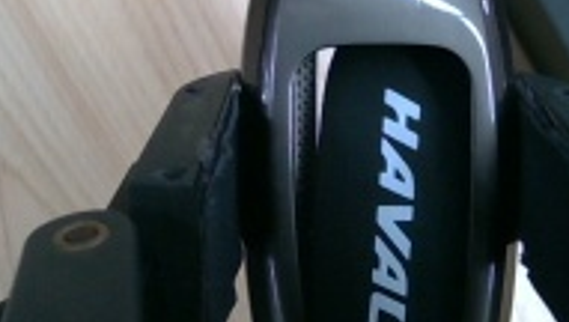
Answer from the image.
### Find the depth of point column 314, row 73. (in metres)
0.085 m.

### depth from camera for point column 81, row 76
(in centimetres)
20.6 cm.

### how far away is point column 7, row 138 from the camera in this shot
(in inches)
8.1 in.

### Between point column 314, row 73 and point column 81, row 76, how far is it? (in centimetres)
14.0 cm.

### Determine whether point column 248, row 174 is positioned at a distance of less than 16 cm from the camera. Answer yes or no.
Yes.

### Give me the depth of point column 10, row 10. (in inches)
8.0 in.

